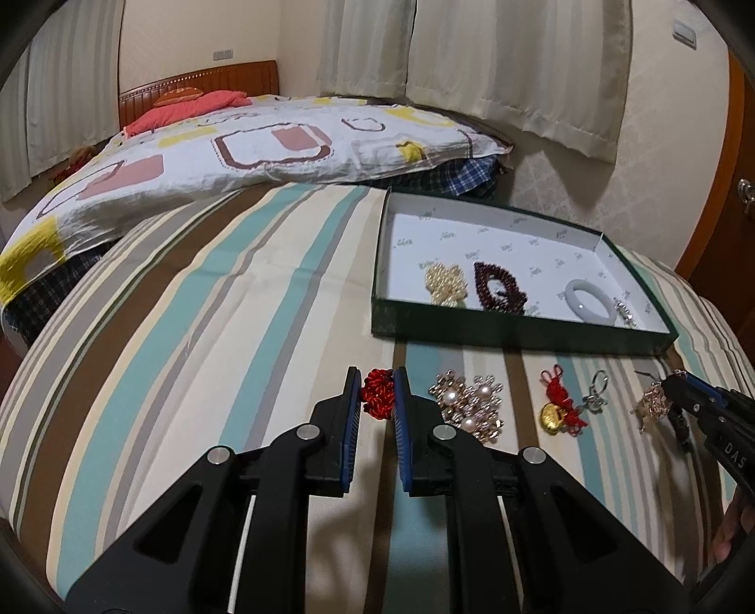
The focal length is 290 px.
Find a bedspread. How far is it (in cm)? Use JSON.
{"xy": [212, 302], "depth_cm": 21.7}
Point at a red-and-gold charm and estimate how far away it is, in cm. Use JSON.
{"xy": [561, 409], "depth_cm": 16.0}
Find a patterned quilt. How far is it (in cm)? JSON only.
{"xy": [245, 156], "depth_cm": 48.6}
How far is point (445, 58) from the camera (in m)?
0.783
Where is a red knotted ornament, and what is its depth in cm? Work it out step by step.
Position in the image: (376, 397)
Edge pixels: (377, 368), (379, 420)
Size in pixels = sqrt((379 - 377)**2 + (420 - 368)**2) = 52 px
Physical size ~ 2.2 cm
Distance = focal length * physical size / size in pixels = 290 * 2.2 / 52 = 12.3 cm
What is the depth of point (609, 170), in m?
0.622
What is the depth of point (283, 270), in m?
0.255
